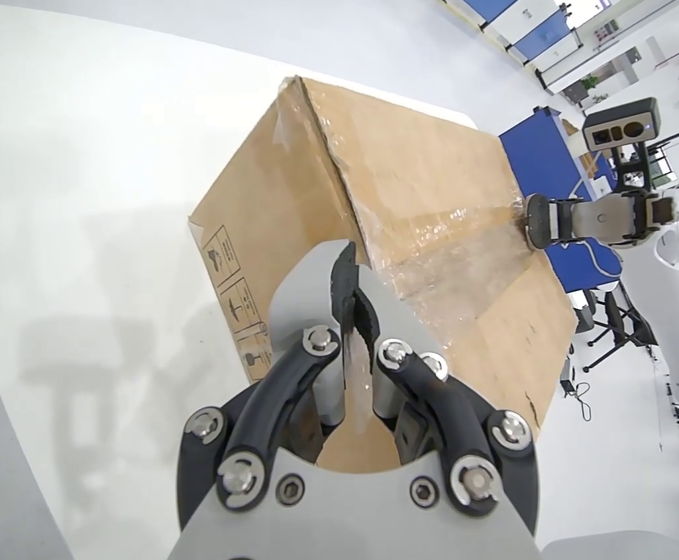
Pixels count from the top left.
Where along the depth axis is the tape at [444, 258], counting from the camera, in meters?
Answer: I'd estimate 0.197 meters.
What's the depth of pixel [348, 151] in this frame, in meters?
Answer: The camera is 0.154 meters from pixel [348, 151].
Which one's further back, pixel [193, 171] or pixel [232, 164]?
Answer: That's pixel [193, 171].
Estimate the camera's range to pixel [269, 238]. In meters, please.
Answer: It's about 0.183 meters away.
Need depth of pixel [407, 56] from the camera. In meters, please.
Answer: It's about 2.383 meters away.
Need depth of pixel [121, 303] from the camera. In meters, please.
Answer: Its depth is about 0.212 meters.
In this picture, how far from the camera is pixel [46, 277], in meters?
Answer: 0.190 meters.
